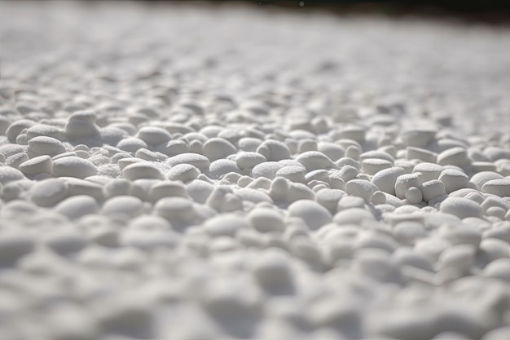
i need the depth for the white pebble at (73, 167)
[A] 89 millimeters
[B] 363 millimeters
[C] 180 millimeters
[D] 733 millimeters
[B] 363 millimeters
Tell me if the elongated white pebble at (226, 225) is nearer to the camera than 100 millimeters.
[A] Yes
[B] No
[B] No
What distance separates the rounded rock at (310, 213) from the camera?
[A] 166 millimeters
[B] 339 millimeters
[B] 339 millimeters
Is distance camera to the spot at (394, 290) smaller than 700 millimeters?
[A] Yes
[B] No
[A] Yes
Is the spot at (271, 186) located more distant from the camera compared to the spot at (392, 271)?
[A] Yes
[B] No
[A] Yes
